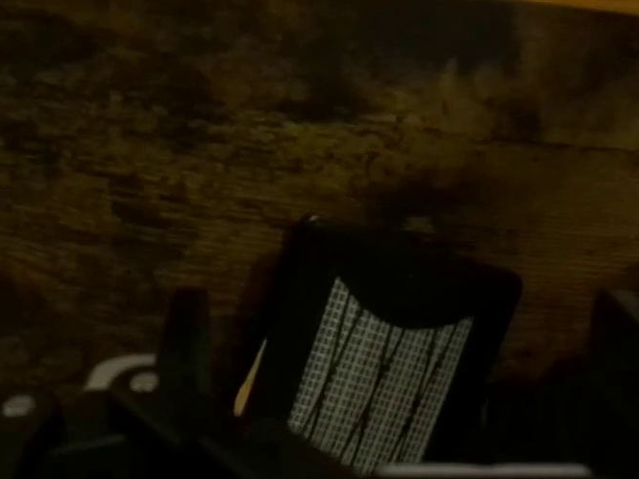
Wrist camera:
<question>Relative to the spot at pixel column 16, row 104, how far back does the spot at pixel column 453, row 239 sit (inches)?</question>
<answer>1.5 inches, approximately.</answer>
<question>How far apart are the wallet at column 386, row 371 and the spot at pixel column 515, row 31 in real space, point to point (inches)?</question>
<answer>Estimated: 5.2 inches.</answer>
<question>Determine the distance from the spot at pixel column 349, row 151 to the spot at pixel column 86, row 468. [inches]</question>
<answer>That's roughly 7.0 inches.</answer>
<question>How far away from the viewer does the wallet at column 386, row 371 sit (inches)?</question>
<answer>Around 10.3 inches.</answer>
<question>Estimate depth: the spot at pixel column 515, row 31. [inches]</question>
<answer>10.5 inches, roughly.</answer>
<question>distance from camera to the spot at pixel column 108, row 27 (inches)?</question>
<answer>9.5 inches from the camera.</answer>
